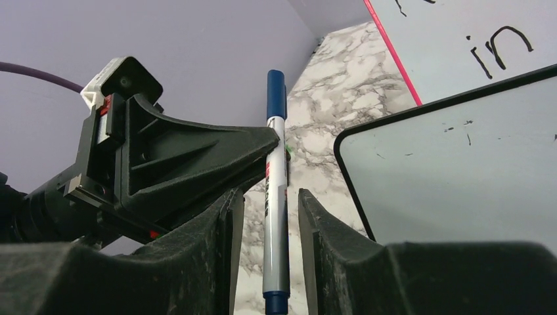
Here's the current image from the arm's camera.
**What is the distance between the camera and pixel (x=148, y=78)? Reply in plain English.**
24.0 centimetres or so.

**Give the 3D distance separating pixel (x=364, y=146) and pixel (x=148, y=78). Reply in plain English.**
approx 18.9 centimetres

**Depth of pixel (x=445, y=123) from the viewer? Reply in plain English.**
It's roughly 18.9 centimetres from the lens.

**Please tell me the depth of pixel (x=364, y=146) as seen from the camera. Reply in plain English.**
Maybe 23.0 centimetres.

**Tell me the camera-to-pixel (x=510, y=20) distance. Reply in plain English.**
It's roughly 28.3 centimetres from the lens.

